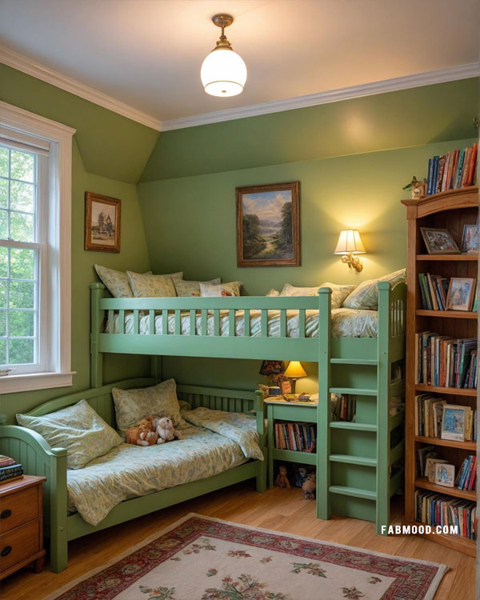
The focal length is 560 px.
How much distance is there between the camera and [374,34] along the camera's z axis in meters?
2.97

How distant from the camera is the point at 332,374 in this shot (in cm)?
352

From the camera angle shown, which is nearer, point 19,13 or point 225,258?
point 19,13

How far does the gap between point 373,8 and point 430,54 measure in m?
0.66

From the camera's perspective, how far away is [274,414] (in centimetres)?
400

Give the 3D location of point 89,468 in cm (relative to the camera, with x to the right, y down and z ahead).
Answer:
(-86, 96, 322)

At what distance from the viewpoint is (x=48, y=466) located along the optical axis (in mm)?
2887

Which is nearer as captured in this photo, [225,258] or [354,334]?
[354,334]

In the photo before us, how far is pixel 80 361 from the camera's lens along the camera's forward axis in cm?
408

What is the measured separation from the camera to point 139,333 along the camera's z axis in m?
4.02

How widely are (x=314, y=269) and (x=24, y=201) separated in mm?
2105

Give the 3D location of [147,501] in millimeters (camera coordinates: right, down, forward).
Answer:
(-531, 1157, 3236)

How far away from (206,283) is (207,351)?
0.95 meters

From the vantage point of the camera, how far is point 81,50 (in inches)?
126

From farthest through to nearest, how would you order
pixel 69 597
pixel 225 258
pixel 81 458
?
pixel 225 258 > pixel 81 458 > pixel 69 597

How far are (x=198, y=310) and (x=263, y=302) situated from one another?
0.63 metres

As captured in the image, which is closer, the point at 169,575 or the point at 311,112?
the point at 169,575

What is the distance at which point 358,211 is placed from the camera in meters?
4.09

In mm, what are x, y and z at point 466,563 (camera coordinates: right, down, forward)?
(1158, 1346, 2873)

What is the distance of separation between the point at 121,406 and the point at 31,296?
1.03m

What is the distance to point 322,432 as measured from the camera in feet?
11.4

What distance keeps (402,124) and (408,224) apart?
0.80m

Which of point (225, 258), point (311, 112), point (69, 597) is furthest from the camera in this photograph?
point (225, 258)
